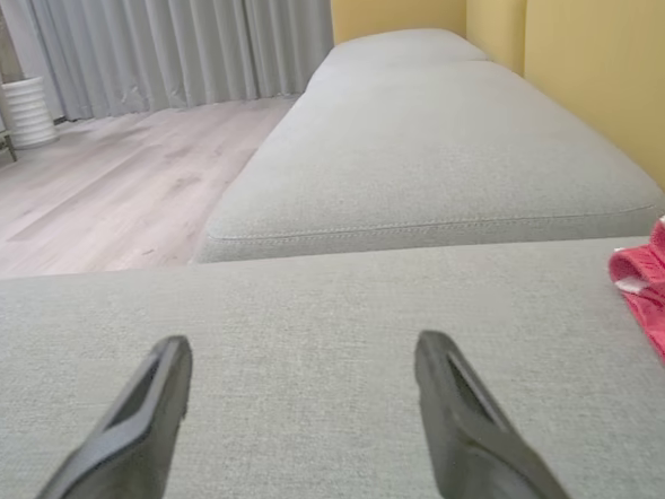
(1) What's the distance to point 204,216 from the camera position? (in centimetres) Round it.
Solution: 177 centimetres
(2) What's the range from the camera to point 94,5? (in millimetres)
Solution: 3712 millimetres
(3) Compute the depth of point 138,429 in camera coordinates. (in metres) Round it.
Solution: 0.08 metres
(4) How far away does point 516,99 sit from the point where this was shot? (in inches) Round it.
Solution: 40 inches
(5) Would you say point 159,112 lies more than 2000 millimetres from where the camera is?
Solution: Yes
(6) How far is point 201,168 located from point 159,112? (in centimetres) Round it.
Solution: 177 centimetres
